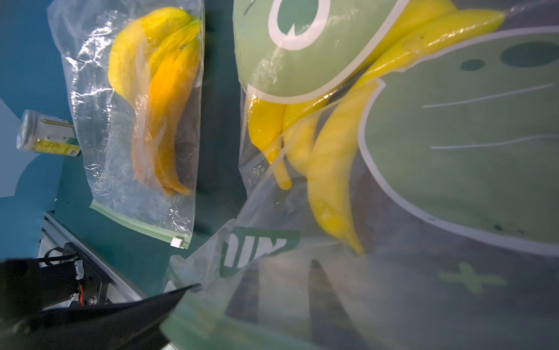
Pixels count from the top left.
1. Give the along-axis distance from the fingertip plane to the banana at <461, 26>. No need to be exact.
About 0.07 metres.
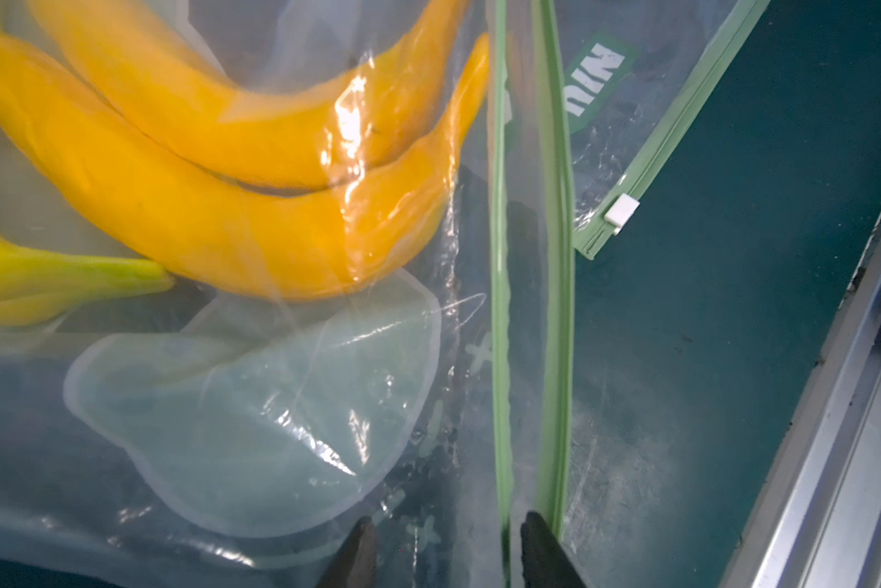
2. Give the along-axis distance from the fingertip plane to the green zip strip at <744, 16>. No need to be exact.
About 0.23 metres.
